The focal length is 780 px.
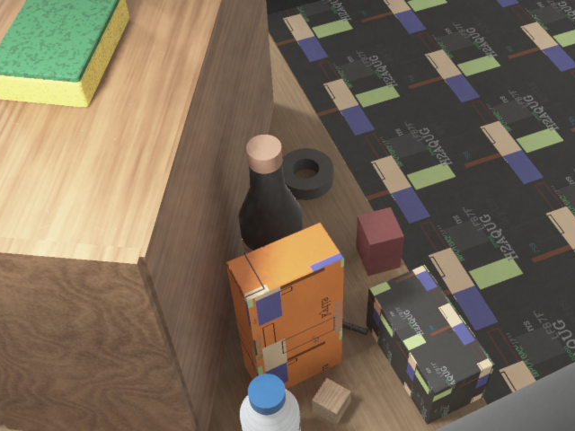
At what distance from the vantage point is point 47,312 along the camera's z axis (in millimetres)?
562

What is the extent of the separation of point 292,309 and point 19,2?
0.351 m

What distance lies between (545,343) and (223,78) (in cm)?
133.5

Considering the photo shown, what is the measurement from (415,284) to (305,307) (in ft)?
0.459

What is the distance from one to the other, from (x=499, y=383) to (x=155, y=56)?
1344mm

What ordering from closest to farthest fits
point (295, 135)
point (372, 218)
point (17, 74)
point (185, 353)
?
1. point (17, 74)
2. point (185, 353)
3. point (372, 218)
4. point (295, 135)

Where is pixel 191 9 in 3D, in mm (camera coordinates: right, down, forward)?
(-80, -174, 657)

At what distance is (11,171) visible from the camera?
1.806 feet

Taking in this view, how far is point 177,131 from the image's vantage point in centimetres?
56.9

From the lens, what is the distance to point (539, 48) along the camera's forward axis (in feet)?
7.923

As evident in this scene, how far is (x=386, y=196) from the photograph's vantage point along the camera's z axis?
6.800ft

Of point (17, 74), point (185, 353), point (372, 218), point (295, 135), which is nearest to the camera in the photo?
point (17, 74)

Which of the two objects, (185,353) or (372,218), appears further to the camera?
(372,218)

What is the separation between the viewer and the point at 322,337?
728 mm

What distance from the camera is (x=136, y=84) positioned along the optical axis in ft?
1.973

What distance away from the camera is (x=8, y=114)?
0.587m

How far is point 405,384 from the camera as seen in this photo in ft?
2.492

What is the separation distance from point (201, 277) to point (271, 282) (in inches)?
2.89

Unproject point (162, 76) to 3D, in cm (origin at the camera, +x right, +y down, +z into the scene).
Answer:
(-9.7, -10.8, 60.6)

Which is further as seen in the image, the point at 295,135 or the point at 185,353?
the point at 295,135

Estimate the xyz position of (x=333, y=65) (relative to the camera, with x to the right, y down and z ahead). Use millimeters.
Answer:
(143, -463, 2403)

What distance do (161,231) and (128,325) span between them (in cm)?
7.9
